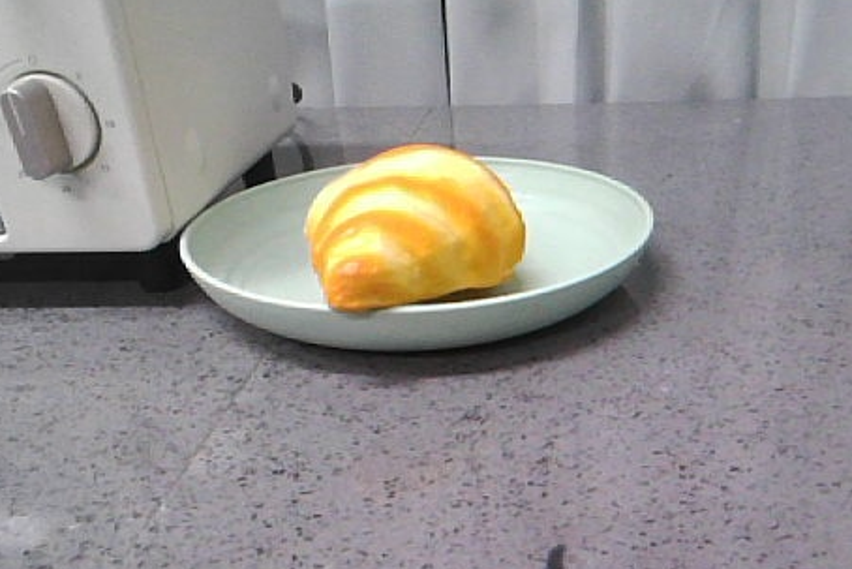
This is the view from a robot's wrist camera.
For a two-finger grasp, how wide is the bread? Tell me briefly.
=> Around 3.0 inches across.
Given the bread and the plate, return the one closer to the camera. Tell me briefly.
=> the bread
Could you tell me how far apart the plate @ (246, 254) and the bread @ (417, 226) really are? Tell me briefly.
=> Close to 4.9 inches.
